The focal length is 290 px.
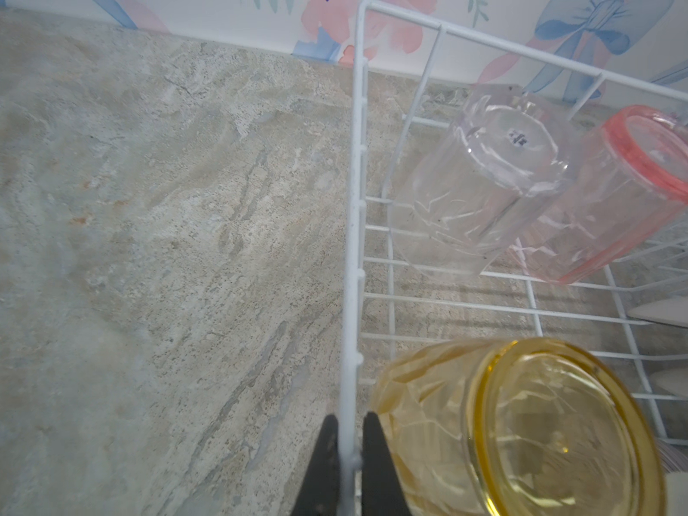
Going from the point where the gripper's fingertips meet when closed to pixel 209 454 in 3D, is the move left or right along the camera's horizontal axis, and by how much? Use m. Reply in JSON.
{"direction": "left", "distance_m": 0.076}

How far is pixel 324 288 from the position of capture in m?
0.214

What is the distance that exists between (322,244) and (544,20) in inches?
13.76

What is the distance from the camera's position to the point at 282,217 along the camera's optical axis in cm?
23.0

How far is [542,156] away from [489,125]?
0.098 ft

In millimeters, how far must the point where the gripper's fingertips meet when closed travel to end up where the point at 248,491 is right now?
109

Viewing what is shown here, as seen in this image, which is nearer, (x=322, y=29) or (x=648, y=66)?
(x=322, y=29)

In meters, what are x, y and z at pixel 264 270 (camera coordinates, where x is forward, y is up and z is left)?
(0.210, -0.009, 0.058)

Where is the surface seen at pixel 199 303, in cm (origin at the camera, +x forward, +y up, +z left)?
(19.3, -2.9, 9.6)

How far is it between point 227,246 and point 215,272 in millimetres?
20

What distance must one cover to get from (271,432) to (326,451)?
0.116 metres

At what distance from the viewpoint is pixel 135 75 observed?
260 millimetres

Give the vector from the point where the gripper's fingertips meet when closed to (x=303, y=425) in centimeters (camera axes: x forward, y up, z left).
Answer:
(8.3, -4.3, 2.5)

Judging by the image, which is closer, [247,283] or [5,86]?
[247,283]

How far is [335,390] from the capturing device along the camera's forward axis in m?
0.187

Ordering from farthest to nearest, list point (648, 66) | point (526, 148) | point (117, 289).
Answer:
point (648, 66) > point (117, 289) > point (526, 148)

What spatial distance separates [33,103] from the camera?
23.1cm

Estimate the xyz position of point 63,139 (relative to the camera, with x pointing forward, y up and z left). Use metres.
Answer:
(0.224, 0.084, 0.212)

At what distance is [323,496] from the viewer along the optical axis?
61 millimetres

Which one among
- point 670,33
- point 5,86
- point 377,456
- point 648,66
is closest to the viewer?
point 377,456

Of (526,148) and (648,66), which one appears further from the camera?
(648,66)

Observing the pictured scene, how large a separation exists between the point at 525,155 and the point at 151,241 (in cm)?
23.5

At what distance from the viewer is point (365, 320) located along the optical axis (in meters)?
0.209

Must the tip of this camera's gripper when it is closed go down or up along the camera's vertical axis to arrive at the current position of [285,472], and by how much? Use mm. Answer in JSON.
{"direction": "down", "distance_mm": 63}

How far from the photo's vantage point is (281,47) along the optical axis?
0.328 m

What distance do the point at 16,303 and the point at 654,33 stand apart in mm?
647

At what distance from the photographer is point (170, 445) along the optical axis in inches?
6.32
